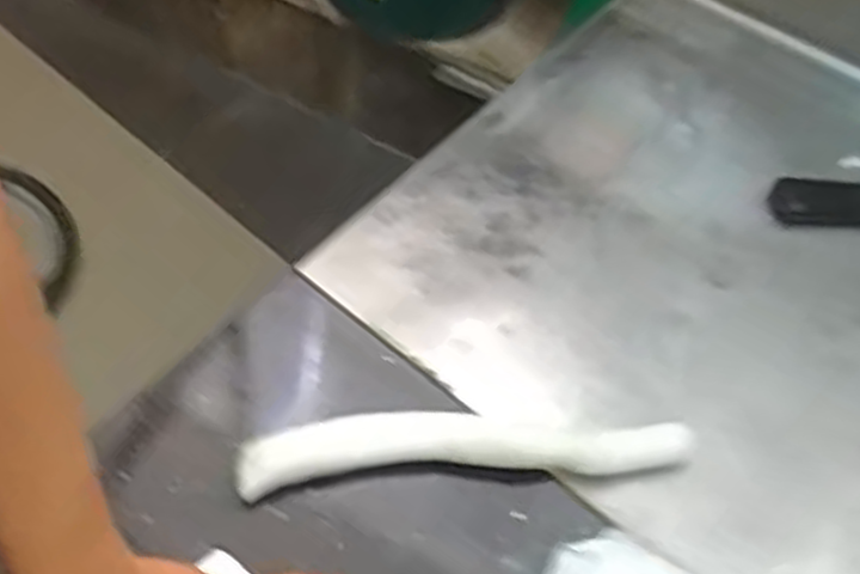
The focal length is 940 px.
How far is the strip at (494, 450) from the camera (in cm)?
55.2
